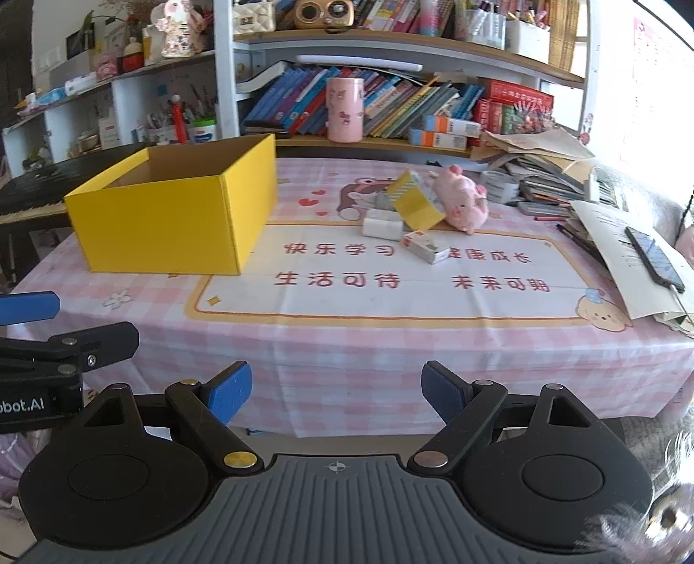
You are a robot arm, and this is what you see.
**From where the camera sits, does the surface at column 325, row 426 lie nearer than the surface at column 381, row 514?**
No

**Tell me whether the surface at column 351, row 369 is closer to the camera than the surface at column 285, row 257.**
Yes

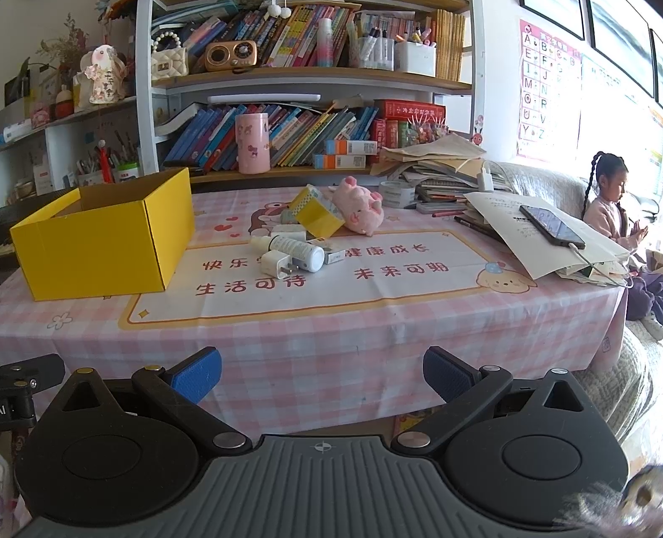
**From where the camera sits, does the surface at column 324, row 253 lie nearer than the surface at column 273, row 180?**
Yes

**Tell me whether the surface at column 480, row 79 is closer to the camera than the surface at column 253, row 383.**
No

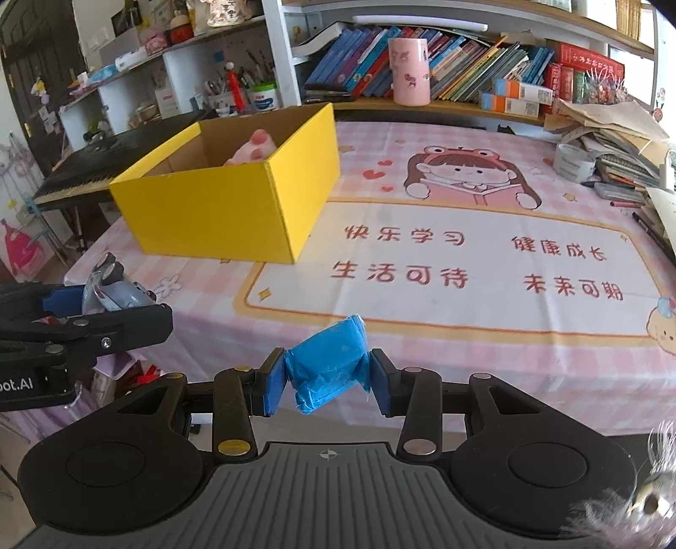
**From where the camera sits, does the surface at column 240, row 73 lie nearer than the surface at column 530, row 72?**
No

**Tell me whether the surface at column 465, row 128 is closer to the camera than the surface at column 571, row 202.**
No

